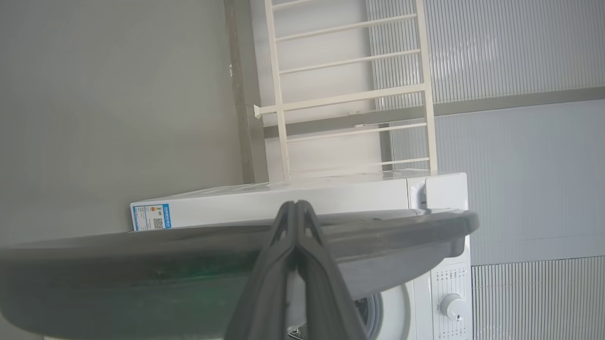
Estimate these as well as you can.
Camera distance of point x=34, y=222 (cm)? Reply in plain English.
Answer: In camera coordinates, point x=34, y=222 has a depth of 39.6 centimeters.
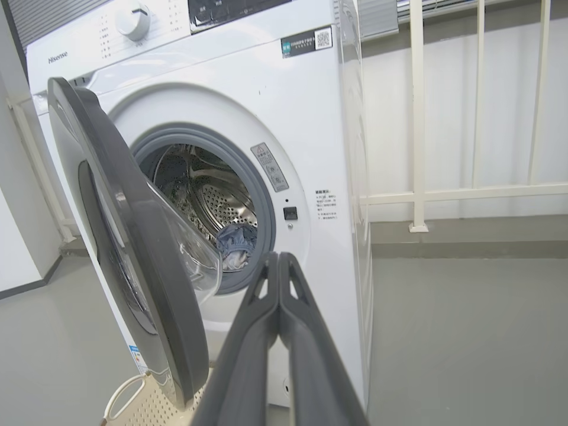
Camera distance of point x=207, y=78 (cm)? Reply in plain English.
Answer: In camera coordinates, point x=207, y=78 has a depth of 41.6 centimeters.
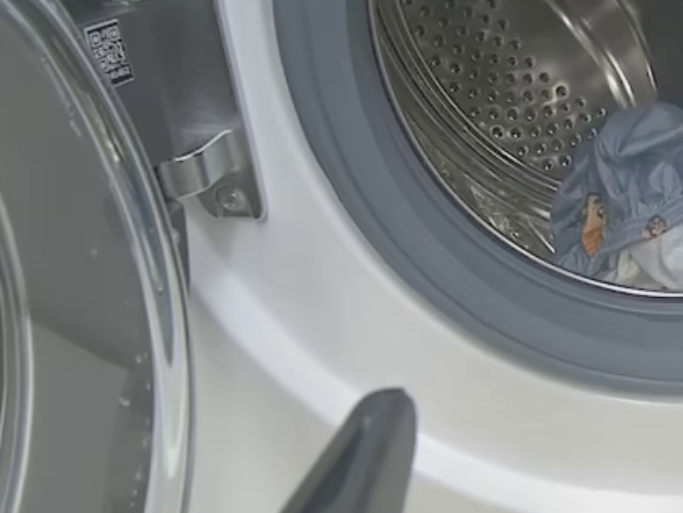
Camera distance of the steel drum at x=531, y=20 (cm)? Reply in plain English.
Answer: In camera coordinates, the steel drum at x=531, y=20 has a depth of 56.6 centimeters.
